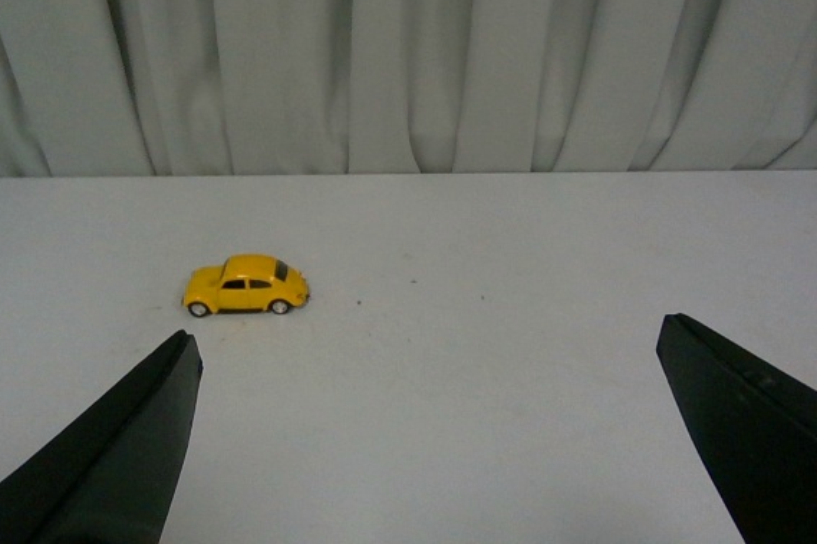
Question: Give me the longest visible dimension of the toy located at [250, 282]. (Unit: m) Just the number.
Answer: 0.099

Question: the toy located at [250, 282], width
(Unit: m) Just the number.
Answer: 0.046

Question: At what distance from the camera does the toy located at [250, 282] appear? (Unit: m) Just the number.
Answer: 0.460

